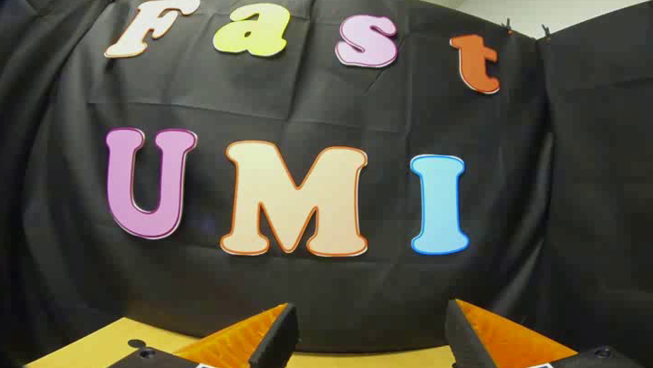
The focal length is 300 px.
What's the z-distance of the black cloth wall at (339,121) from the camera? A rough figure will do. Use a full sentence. The black cloth wall at (339,121) lies at roughly 67 centimetres from the camera.
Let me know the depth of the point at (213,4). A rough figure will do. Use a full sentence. The point at (213,4) lies at roughly 70 centimetres from the camera.
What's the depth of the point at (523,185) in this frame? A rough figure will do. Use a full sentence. The z-distance from the camera to the point at (523,185) is 68 centimetres.
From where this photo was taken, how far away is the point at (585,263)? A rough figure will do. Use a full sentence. Seen from the camera, the point at (585,263) lies at a depth of 55 centimetres.
